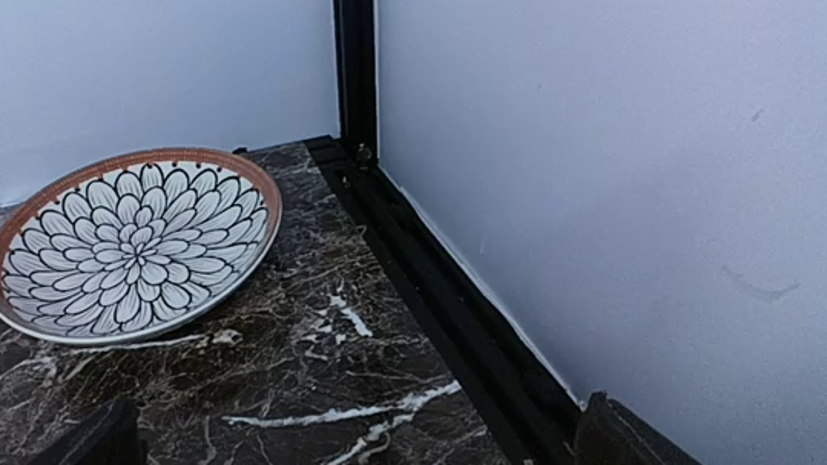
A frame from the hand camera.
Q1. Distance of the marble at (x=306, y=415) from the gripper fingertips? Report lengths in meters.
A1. Approximately 0.159 meters.

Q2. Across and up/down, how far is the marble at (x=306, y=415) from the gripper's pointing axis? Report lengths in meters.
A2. 0.026 meters to the left and 0.121 meters down.

